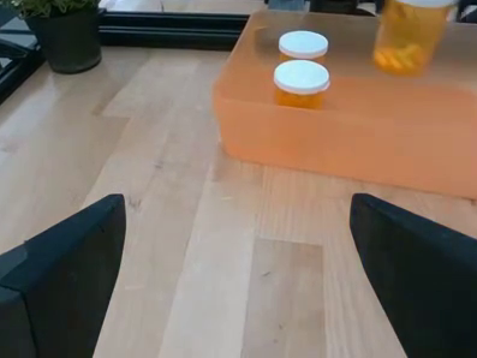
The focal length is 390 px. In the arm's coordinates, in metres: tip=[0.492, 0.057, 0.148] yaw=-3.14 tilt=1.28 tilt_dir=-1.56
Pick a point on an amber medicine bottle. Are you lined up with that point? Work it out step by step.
Amber medicine bottle: at (413, 24)
Going straight down, the gripper lands: below the image
Error right in the image ≈ 0.129 m
Error up in the image ≈ 0.180 m
Image right, in the arm's axes = (cos(yaw), sin(yaw)) = (cos(-3.14), sin(-3.14)) = (-1.000, -0.002)
Image up, in the arm's axes = (-sin(yaw), cos(yaw)) = (0.002, -1.000)
Move = error right × image right + error up × image up = 0.129 × (-1.000, -0.002) + 0.180 × (0.002, -1.000) = (-0.129, -0.180) m
Goal = tip + move = (0.492, 0.057) + (-0.129, -0.180) = (0.363, -0.123) m
Length of the move = √((-0.129)² + (-0.180)²) = 0.221 m
Lined up (within 0.02 m)? 0.221 ≥ 0.02, so no
